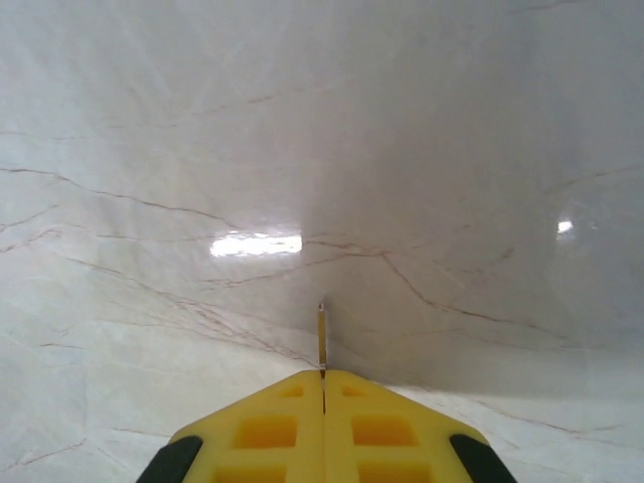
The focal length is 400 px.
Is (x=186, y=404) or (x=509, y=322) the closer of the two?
(x=509, y=322)

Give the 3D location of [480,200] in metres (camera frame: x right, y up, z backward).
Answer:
(0.030, 0.008, -0.072)

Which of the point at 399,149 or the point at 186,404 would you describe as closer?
the point at 399,149

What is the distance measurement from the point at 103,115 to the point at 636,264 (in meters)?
0.108

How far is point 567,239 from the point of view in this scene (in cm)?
7.1

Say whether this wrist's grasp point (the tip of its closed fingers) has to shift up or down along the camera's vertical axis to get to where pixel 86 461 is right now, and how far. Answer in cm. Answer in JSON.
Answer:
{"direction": "down", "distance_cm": 5.3}

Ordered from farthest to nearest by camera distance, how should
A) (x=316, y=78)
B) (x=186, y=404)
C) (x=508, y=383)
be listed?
(x=186, y=404), (x=508, y=383), (x=316, y=78)

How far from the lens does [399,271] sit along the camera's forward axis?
3.25 inches

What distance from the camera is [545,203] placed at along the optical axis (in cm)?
6.9

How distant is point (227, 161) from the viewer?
80 millimetres

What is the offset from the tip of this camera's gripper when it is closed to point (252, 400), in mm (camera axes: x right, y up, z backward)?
(-14, 5, 17)

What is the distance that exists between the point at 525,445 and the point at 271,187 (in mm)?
88

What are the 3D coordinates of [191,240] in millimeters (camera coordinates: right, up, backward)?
(-29, 0, -92)

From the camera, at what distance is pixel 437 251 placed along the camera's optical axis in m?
0.078

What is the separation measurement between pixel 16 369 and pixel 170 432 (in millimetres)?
60

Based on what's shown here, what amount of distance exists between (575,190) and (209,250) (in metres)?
0.074

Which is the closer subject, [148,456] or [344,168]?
[344,168]

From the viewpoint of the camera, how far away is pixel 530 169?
67mm

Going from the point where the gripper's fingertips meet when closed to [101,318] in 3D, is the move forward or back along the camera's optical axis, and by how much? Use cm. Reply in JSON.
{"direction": "forward", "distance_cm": 2.1}

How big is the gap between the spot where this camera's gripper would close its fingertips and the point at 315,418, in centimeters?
2.4

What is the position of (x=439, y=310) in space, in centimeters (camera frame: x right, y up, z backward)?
(2.6, -1.4, -8.5)

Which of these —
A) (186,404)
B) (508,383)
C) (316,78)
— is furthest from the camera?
(186,404)

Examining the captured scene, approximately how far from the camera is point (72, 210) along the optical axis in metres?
0.097

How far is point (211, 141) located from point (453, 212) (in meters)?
0.049

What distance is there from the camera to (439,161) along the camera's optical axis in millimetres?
70

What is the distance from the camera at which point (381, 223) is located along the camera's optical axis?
7.9 cm

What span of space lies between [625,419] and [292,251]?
0.082 metres
